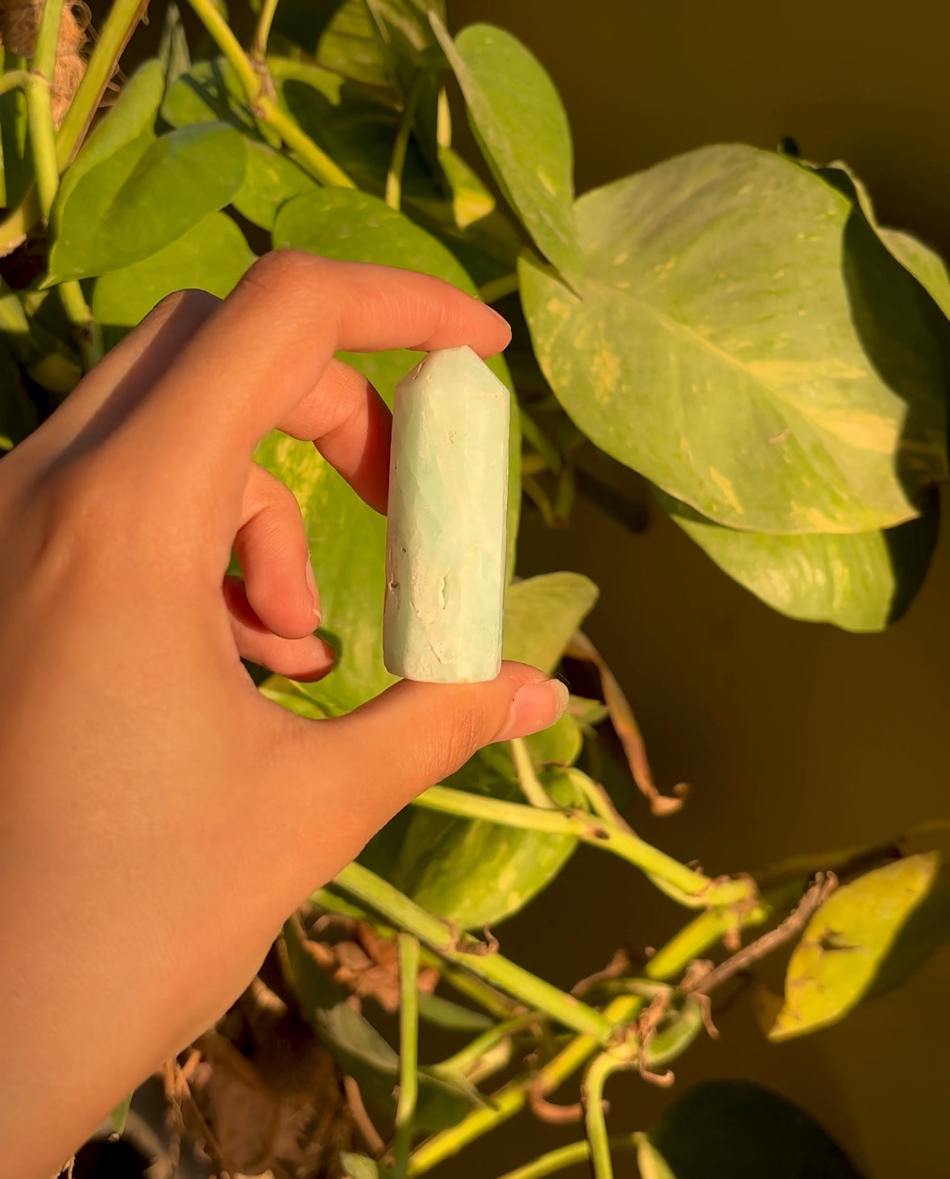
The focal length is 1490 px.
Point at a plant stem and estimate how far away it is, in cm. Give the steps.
Position in the image: (592, 836)
Edges: (432, 786), (748, 895)
Span in the image = sqrt((748 - 432)**2 + (895 - 786)**2) = 334 px
True span ~ 7.9 cm
Depth = focal length * true span / span in the image = 1490 * 7.9 / 334 = 35.2 cm
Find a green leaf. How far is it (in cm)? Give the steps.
Position in the image: (317, 483)
Edges: (349, 708), (363, 196)
Span in the image = sqrt((363 - 349)**2 + (708 - 196)**2) = 512 px
True span ~ 11.4 cm
Depth = focal length * true span / span in the image = 1490 * 11.4 / 512 = 33.2 cm
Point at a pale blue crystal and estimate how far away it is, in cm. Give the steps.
Position in the image: (447, 521)
Edges: (440, 682), (454, 349)
Span in the image = sqrt((454 - 440)**2 + (682 - 349)**2) = 333 px
True span ~ 5.8 cm
Depth = focal length * true span / span in the image = 1490 * 5.8 / 333 = 26.0 cm
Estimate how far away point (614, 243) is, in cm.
36.7
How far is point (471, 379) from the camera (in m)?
0.260
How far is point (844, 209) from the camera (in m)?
0.342
